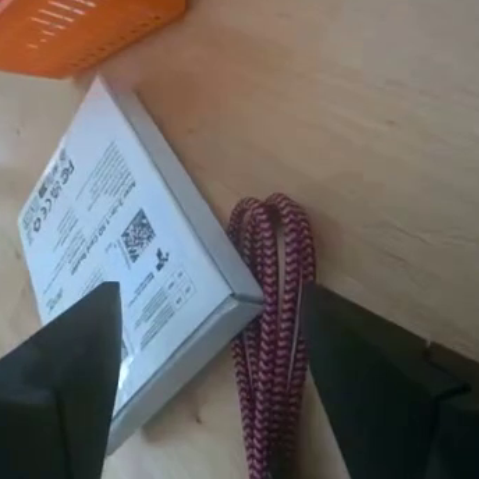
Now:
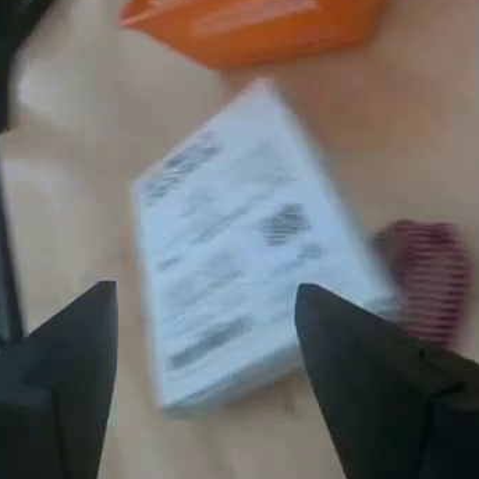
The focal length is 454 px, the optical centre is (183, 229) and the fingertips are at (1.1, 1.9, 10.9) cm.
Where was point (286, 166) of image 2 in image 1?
[128, 171]
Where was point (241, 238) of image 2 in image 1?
[106, 259]
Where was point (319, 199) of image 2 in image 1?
[161, 200]
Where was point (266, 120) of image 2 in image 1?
[107, 123]
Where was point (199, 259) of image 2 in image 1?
[78, 290]
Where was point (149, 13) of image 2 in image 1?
out of view
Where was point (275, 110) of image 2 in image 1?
[113, 110]
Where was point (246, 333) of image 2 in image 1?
[129, 358]
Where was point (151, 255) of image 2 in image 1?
[40, 294]
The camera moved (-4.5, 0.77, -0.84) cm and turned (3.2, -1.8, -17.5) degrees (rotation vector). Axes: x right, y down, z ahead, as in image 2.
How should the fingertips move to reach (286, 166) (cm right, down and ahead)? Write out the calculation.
Same point in image 1: (128, 171)
Lens distortion: small
Without the rotation = (128, 171) rotated by (-3.2, 1.8, 17.5) degrees = (158, 185)
Shift in x = 158 - 286 = -128 px
Pixels from centre = 158 - 183 = -25 px
Depth = (focal length * move right - pixels from centre * move ahead) / shift = (454 * (-4.5) - (-25) * (-0.84)) / (-128) = (-2043 - 21) / (-128) = -2064 / (-128) = 16.1 cm
Right of the camera = (x - centre x) * depth / focal length = (286 - 183) * 16.1 / 454 = 3.7 cm
Down from the camera = (y - centre y) * depth / focal length = (166 - 229) * 16.1 / 454 = -2.2 cm
Offset = (right, down, depth) - fingertips = (3.7, -2.2, 16.1) - (1.1, 1.9, 10.9) = (2.6, -4.1, 5.2) cm
Between the fingers? no
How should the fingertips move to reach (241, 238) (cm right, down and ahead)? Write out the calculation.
Same point in image 1: (106, 259)
Lens distortion: small
Without the rotation = (106, 259) rotated by (-3.2, 1.8, 17.5) degrees = (111, 262)
Shift in x = 111 - 241 = -130 px
Pixels from centre = 111 - 183 = -72 px
Depth = (focal length * move right - pixels from centre * move ahead) / shift = (454 * (-4.5) - (-72) * (-0.84)) / (-130) = (-2043 - 60.48) / (-130) = -2103.48 / (-130) = 16.2 cm
Right of the camera = (x - centre x) * depth / focal length = (241 - 183) * 16.2 / 454 = 2.1 cm
Down from the camera = (y - centre y) * depth / focal length = (238 - 229) * 16.2 / 454 = 0.3 cm
Offset = (right, down, depth) - fingertips = (2.1, 0.3, 16.2) - (1.1, 1.9, 10.9) = (1.0, -1.6, 5.3) cm
Between the fingers? no
